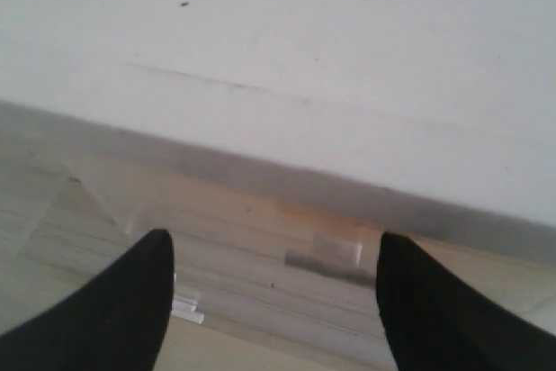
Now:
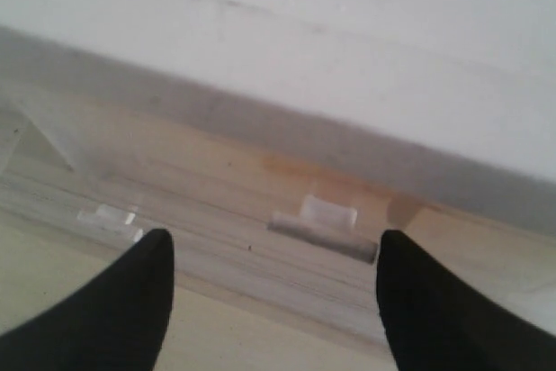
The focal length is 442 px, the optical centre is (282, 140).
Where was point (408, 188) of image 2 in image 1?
[387, 223]
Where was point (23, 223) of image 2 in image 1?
[68, 275]
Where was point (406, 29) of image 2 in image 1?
[376, 95]
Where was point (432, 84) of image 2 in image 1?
[396, 138]
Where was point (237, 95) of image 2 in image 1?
[245, 156]
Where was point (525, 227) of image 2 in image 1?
[485, 250]
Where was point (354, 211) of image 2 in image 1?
[360, 245]
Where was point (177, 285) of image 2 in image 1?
[211, 328]
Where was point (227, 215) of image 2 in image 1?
[250, 256]
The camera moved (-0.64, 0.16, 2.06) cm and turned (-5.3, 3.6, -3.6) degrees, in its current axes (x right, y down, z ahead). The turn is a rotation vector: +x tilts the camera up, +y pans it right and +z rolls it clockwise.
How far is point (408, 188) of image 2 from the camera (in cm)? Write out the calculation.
Same point in image 1: (387, 223)
Lens distortion: small
Without the rotation = (387, 223) rotated by (5.3, -3.6, 3.6) degrees = (353, 186)
Disparity in x = 353 - 408 = -55 px
Pixels from centre = 353 - 282 = 71 px
Depth = (focal length · move right - pixels from centre · move ahead) / disparity = (442 · (-0.64) - 71 · 2.06) / (-55) = (-282.88 - 146.26) / (-55) = -429.14 / (-55) = 7.8 cm
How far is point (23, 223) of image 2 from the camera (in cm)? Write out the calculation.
Same point in image 1: (68, 275)
Lens distortion: small
Without the rotation = (68, 275) rotated by (5.3, -3.6, 3.6) degrees = (31, 221)
Disparity in x = 31 - 23 = 8 px, too small to triangulate
Depth by eye ≈ 30.4 cm
